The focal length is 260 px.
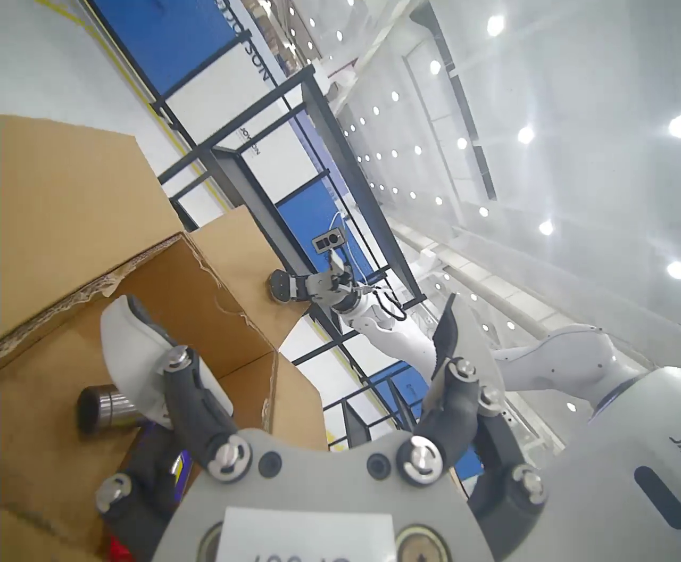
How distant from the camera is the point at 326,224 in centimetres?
294.4

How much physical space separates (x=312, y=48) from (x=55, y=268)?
6.109 metres

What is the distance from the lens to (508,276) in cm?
559.3

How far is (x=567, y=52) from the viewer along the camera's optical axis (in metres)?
2.952

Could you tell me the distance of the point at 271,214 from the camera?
107.4cm

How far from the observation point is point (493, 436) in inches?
2.88

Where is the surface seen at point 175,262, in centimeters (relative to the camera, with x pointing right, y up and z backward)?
(-19.6, 3.0, -32.8)

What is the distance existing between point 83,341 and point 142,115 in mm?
2706

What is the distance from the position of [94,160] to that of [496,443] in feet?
1.095

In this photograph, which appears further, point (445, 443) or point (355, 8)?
point (355, 8)

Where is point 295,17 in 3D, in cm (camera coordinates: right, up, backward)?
(-53.1, 471.9, -418.7)

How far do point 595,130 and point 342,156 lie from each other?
4.805m

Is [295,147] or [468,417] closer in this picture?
[468,417]

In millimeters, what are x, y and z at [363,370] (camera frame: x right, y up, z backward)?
(549, -1230, -3678)

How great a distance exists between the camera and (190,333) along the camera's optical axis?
0.366 meters

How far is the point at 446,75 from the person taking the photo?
4.302 meters

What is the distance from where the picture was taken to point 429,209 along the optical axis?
640.4 centimetres

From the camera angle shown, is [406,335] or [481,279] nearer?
[406,335]

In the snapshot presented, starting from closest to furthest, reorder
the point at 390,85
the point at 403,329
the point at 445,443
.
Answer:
the point at 445,443, the point at 403,329, the point at 390,85

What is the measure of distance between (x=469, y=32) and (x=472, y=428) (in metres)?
5.900

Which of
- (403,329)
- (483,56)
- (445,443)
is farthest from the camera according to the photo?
(483,56)

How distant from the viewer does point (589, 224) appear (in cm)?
386.2

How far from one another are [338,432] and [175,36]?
3.913m
